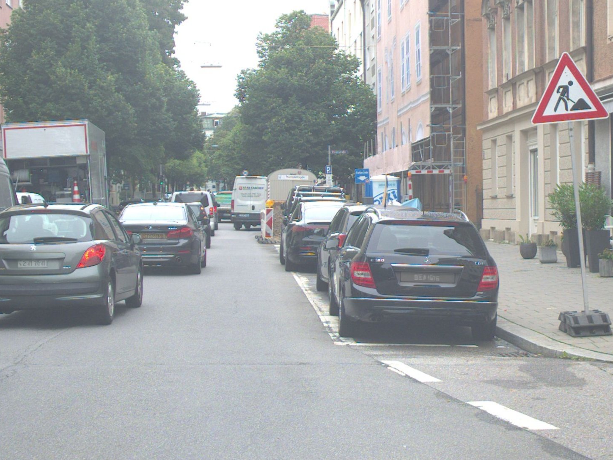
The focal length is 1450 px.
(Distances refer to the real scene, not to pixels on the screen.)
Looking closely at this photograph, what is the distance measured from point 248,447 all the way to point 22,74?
53831mm

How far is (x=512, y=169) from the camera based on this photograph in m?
44.5

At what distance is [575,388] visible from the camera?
1178 cm

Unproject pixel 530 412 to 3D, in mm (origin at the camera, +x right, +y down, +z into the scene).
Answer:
(1602, 1300, 10366)

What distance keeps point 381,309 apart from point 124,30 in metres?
47.6

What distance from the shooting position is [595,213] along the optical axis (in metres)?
26.4

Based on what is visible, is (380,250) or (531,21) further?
(531,21)

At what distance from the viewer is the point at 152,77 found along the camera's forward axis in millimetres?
61566

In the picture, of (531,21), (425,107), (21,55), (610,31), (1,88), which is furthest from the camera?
(1,88)

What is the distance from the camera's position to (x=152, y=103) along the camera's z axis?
61.3 meters

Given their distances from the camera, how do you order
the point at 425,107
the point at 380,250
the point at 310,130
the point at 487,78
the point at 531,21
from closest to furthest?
1. the point at 380,250
2. the point at 531,21
3. the point at 487,78
4. the point at 425,107
5. the point at 310,130

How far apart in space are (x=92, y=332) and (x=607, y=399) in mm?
7120

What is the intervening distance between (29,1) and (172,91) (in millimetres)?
15239

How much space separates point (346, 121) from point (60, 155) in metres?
33.7

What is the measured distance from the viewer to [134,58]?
61.5 meters

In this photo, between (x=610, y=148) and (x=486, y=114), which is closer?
(x=610, y=148)

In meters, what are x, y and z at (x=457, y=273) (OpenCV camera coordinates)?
(1.61, 0.46, 15.45)

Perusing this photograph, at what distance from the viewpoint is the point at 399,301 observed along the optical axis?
50.6 feet

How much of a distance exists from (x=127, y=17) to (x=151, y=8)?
41.3ft

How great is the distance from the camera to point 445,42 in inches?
1994

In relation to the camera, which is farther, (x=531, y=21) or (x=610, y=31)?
(x=531, y=21)

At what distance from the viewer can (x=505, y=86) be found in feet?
151

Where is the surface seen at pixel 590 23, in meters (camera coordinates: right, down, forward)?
(6.75, -4.87, 34.38)
